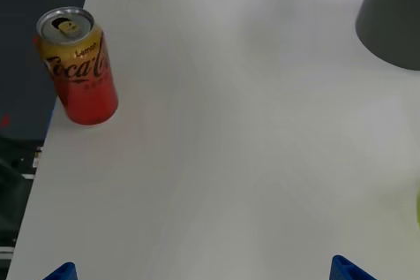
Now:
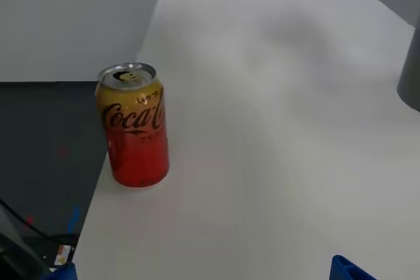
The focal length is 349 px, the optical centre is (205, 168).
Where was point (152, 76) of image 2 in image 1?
[90, 24]
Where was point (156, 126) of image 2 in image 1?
[98, 74]
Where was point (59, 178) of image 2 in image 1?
[32, 77]
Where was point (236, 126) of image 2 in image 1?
[187, 59]
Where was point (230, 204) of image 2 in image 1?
[171, 143]
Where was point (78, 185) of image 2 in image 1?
[51, 84]
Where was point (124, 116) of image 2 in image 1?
[65, 67]
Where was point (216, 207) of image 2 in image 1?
[158, 145]
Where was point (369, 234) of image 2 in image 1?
[287, 174]
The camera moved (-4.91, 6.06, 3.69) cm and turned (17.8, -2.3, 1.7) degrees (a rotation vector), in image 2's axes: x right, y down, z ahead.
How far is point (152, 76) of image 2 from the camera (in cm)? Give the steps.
Same point in image 1: (90, 24)
Lens distortion: small
Corrected for the turn = (90, 24) rotated by (-17.8, 2.3, -1.7) degrees = (111, 144)
Parallax in y = 144 - 76 = 68 px
Pixels from centre = 144 - 168 = -24 px
Depth = (focal length · move down - pixels from centre · move ahead) / parallax = (349 · 6.06 - (-24) · 3.69) / 68 = (2114.94 - (-88.56)) / 68 = 2203.5 / 68 = 32.4 cm
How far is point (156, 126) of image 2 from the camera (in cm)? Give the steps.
Same point in image 1: (98, 74)
Lens distortion: small
Corrected for the turn = (98, 74) rotated by (-17.8, 2.3, -1.7) degrees = (115, 188)
Parallax in y = 188 - 126 = 62 px
Pixels from centre = 188 - 168 = 20 px
Depth = (focal length · move down - pixels from centre · move ahead) / parallax = (349 · 6.06 - 20 · 3.69) / 62 = (2114.94 - 73.8) / 62 = 2041.14 / 62 = 32.9 cm
